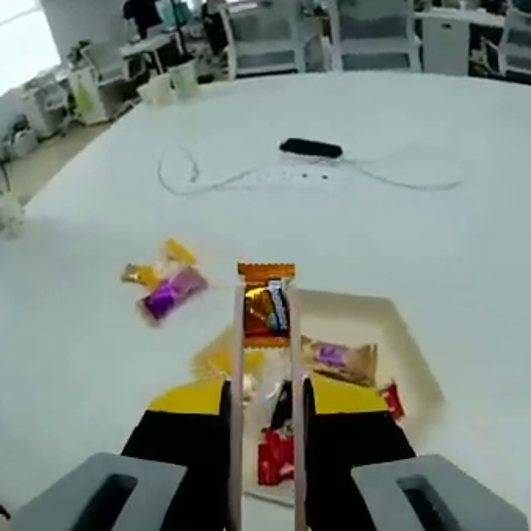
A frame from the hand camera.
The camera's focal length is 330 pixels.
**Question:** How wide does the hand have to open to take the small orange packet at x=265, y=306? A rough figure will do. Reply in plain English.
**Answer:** A grasp on the small orange packet at x=265, y=306 requires a jaw opening of about 2cm.

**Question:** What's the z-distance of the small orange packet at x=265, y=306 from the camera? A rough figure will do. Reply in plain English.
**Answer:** The distance from the camera to the small orange packet at x=265, y=306 is 14cm.

